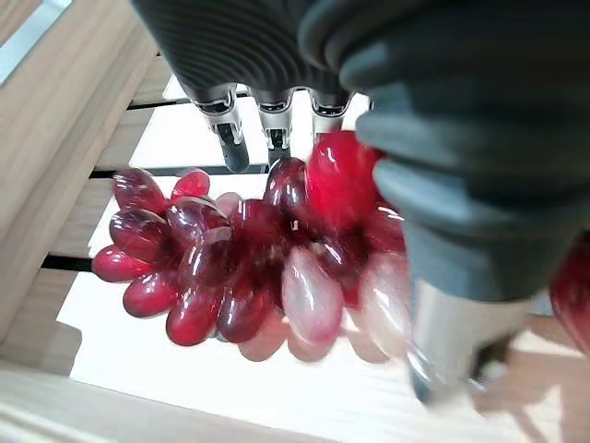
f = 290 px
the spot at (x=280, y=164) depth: 13.0 centimeters
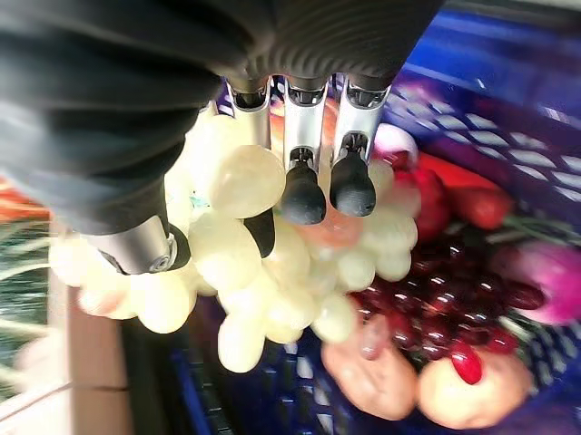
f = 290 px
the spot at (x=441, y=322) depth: 23.2 centimeters
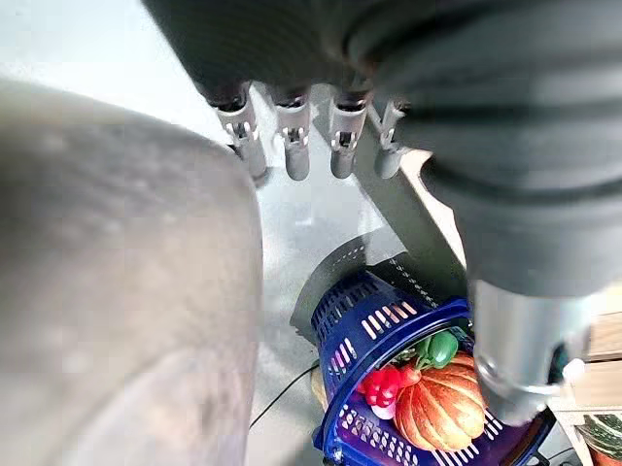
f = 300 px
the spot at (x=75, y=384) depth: 8.2 centimeters
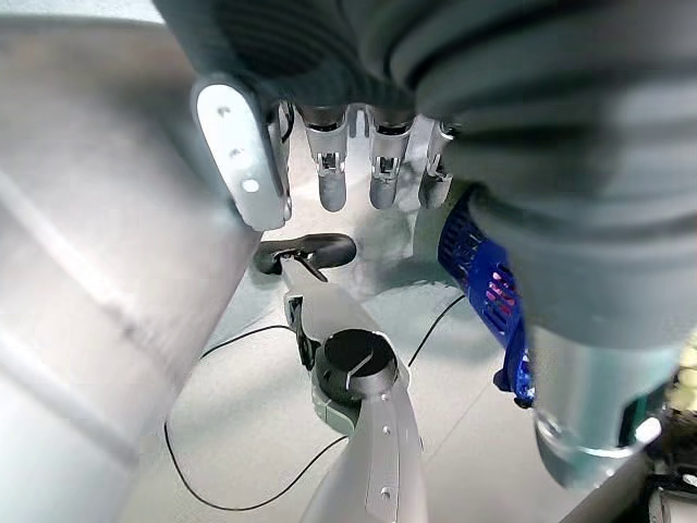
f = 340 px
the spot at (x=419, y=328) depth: 85.8 centimeters
